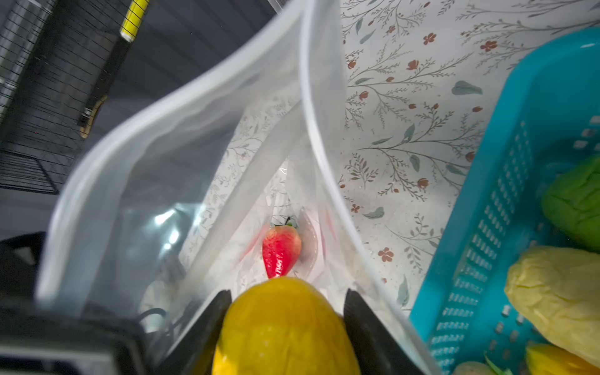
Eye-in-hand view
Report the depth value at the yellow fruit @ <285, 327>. I'd estimate 2.6 inches.
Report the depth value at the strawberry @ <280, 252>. I'd estimate 11.2 inches.
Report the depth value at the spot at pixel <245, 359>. I'd estimate 2.4 inches.
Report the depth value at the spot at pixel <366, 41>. I'd estimate 14.7 inches.
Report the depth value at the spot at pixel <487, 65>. I'd estimate 9.8 inches.
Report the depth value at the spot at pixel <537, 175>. I'd estimate 7.6 inches.
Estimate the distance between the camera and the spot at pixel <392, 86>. 12.5 inches.
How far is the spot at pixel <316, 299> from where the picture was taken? Looks like 3.0 inches.
